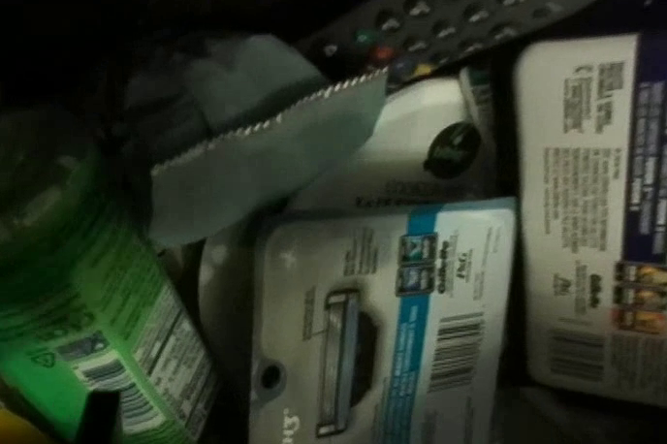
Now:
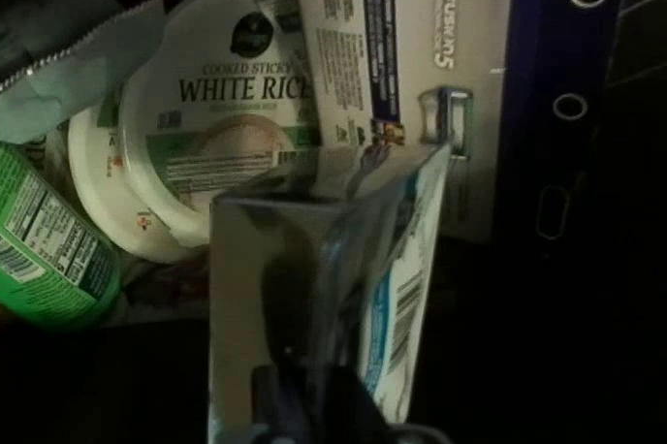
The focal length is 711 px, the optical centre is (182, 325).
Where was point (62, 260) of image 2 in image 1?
[185, 405]
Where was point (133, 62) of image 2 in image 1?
[337, 154]
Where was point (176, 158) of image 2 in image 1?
hidden
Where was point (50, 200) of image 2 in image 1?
[183, 322]
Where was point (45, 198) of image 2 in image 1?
[178, 319]
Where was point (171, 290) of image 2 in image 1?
out of view
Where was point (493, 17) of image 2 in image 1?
out of view
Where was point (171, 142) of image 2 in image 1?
hidden
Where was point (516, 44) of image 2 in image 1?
out of view
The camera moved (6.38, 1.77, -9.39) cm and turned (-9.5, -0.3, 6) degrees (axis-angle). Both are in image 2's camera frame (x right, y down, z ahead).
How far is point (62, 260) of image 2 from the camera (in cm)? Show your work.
Match in image 1: (185, 405)
Lens distortion: small
Without the rotation = (185, 405) rotated by (9.5, 0.3, -6) degrees = (191, 286)
Parallax in x = 191 - 62 = 129 px
Pixels from centre = 191 - 182 = 9 px
Depth = (focal length × move right - pixels from centre × move ahead) / parallax = (711 × 6.38 - 9 × (-9.39)) / 129 = (4536.18 - (-84.51)) / 129 = 4620.69 / 129 = 35.8 cm
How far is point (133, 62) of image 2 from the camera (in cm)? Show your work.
Match in image 1: (337, 154)
Lens distortion: small
Without the rotation = (337, 154) rotated by (9.5, 0.3, -6) degrees = (324, 6)
Parallax in x = 324 - 133 = 191 px
Pixels from centre = 324 - 182 = 142 px
Depth = (focal length × move right - pixels from centre × move ahead) / parallax = (711 × 6.38 - 142 × (-9.39)) / 191 = (4536.18 - (-1333.38)) / 191 = 5869.56 / 191 = 30.7 cm
